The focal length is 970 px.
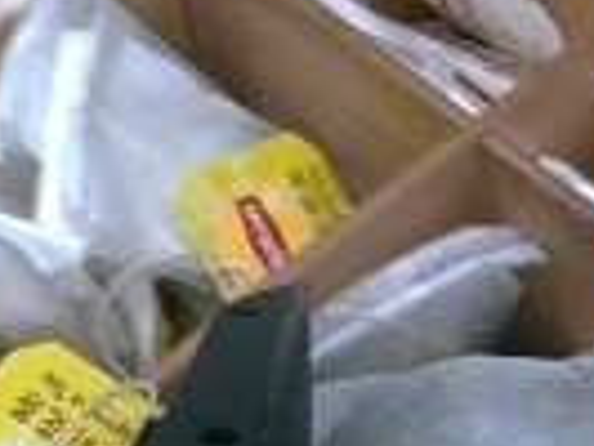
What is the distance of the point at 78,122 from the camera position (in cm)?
13.6

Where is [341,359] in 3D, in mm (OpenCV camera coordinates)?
(6, 17, 121)

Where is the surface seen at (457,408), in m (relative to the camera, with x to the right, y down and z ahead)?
(0.016, 0.018, 0.095)

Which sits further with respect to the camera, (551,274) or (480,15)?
(480,15)

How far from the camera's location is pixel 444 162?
129 millimetres

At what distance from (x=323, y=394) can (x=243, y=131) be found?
0.07 metres

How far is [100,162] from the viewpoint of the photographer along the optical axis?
13.3 centimetres

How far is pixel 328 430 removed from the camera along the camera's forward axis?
0.10 m

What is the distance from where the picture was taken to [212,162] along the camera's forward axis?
0.460 ft

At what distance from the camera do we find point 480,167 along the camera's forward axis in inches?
5.24

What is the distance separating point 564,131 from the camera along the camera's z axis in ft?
0.47

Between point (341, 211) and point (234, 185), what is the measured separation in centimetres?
2.0

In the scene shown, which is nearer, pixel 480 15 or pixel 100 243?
pixel 100 243

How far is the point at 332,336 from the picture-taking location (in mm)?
121

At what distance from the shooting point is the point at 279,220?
145mm

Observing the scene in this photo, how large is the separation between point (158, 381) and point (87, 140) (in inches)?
1.73

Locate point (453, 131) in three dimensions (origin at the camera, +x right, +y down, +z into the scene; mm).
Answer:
(22, -13, 136)

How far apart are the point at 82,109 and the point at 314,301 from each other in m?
0.04

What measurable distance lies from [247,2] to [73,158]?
0.147ft

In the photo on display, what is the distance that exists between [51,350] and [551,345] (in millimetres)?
70
